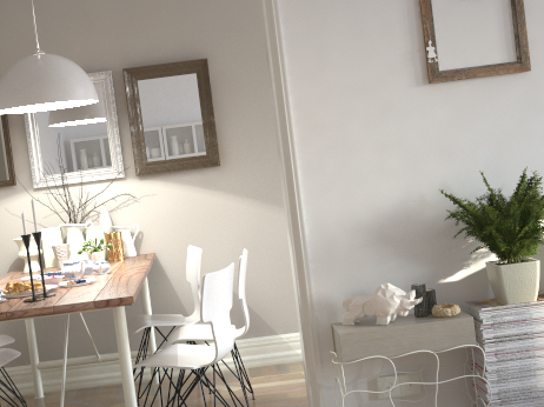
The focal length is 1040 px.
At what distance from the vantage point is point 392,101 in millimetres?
4096

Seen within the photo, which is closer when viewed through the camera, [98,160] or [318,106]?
[318,106]

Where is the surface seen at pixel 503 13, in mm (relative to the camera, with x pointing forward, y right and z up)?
(4112, 888, 733)

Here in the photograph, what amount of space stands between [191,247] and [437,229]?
2131mm

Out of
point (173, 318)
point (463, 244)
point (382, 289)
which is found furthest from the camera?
point (173, 318)

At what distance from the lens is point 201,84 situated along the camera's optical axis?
6141 mm

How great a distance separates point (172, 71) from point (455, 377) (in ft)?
9.11

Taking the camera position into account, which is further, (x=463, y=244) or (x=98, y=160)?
(x=98, y=160)

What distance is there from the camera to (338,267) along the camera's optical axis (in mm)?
4109

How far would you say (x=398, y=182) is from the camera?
162 inches

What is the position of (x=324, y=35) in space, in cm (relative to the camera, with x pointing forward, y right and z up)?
(407, 20, 65)

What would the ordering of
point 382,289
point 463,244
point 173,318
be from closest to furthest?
point 382,289, point 463,244, point 173,318

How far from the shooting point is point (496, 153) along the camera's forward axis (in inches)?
163

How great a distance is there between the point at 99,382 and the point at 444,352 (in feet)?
8.75

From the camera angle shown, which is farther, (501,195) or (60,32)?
(60,32)

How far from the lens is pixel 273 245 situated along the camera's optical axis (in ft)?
20.4

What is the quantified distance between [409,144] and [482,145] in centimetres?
28

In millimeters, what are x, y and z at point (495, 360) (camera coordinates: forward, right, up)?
(3894, 814, -576)

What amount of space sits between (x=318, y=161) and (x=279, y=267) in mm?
2223

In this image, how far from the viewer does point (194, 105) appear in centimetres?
615

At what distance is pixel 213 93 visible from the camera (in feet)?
20.2

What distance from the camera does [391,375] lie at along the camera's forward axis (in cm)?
412

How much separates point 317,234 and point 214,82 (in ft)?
7.50
